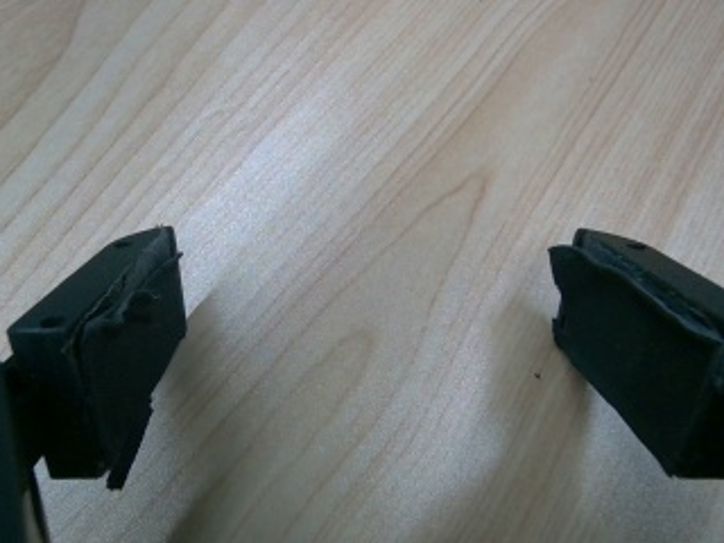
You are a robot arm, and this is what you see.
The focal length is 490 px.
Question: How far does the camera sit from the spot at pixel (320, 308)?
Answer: 10.2cm

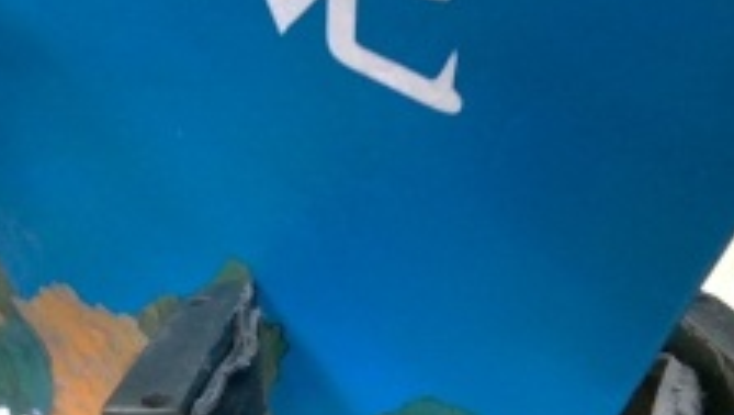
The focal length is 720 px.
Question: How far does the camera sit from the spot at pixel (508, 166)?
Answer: 7.2cm

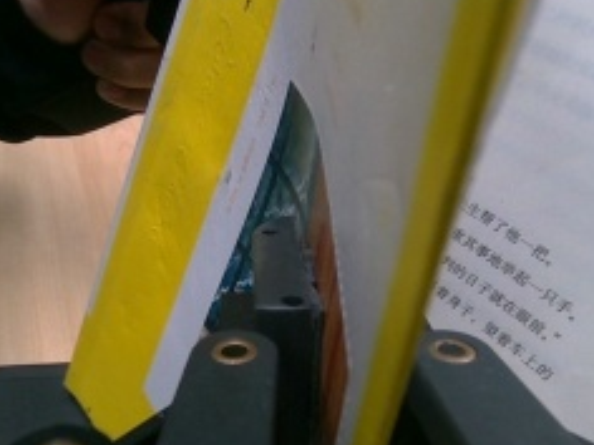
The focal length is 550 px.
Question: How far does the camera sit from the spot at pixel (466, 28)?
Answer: 5.1cm

